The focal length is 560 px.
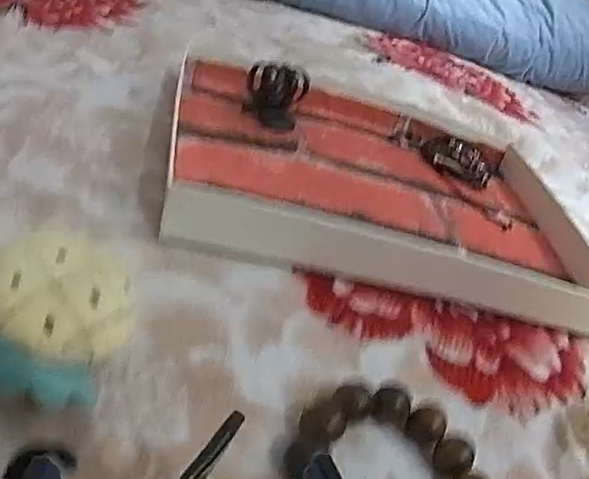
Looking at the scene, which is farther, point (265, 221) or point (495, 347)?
point (495, 347)

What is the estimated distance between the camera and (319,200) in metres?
0.370

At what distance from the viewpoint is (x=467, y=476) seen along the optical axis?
217mm

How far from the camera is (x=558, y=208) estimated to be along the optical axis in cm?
45.8

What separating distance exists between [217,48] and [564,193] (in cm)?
39.9

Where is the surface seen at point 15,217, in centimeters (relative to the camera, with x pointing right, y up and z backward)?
(-14.3, 1.5, -26.6)

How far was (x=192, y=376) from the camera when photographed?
22.8cm

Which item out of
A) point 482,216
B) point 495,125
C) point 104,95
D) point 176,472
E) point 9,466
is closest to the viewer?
point 9,466

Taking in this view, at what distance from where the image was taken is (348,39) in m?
0.779

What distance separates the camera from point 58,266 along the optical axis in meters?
0.196

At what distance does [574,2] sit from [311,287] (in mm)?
1068

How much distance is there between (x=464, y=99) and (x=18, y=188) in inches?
22.00

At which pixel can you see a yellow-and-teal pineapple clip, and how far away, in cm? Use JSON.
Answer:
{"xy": [53, 307], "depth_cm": 18.7}

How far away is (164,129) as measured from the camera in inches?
15.41

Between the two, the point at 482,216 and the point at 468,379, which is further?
the point at 482,216

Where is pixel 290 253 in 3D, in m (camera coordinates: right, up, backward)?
(-0.002, -0.007, -0.299)

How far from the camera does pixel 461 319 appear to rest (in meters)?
0.329

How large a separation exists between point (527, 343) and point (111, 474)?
0.267 metres
